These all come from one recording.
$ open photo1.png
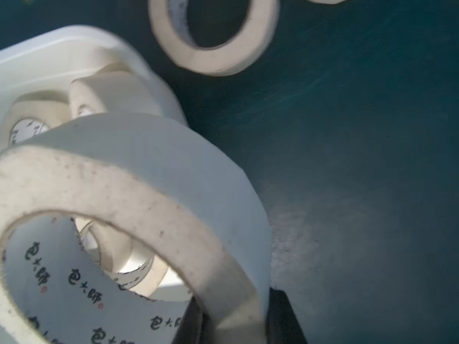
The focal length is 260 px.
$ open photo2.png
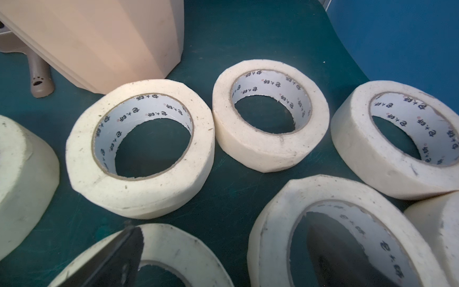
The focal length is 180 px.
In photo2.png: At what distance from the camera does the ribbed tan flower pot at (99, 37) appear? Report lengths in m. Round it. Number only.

0.14

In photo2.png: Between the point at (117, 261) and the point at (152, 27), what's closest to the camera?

point at (117, 261)

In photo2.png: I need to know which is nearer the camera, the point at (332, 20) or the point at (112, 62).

point at (112, 62)

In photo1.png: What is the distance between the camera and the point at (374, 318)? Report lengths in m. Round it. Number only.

0.28

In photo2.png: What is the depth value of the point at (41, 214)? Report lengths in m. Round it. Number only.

0.14

